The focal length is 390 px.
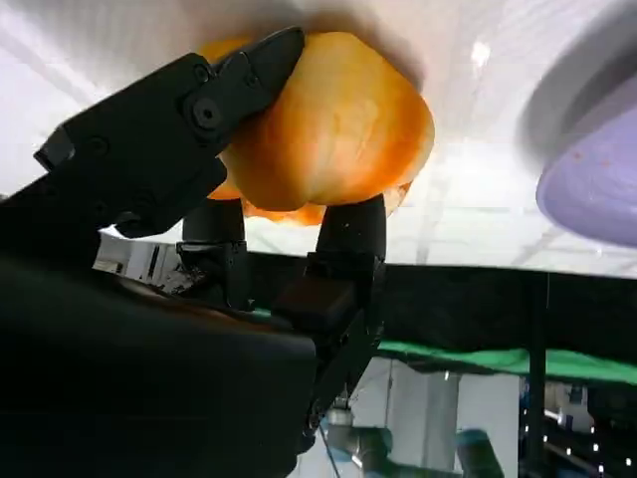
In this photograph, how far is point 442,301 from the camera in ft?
2.475

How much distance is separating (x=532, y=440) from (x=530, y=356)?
5.16 inches

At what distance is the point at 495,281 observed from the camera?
2.372 feet

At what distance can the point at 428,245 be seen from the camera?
1.198 feet

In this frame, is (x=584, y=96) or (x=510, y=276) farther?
(x=510, y=276)

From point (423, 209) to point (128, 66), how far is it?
19.8 cm

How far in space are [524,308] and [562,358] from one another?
0.106m

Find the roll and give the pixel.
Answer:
(333, 124)

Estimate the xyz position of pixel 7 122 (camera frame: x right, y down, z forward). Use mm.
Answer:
(-187, -72, 232)

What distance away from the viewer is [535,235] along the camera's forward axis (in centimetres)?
29.6

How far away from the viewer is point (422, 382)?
153.7cm

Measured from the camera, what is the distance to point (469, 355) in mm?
723

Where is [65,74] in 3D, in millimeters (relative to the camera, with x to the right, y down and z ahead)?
(-114, -76, 173)

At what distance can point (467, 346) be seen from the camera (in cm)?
72.1

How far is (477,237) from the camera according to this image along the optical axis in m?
0.322

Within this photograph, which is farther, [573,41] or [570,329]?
[570,329]

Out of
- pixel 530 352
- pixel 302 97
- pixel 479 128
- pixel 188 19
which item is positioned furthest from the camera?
pixel 530 352

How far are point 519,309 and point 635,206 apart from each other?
1.827 feet
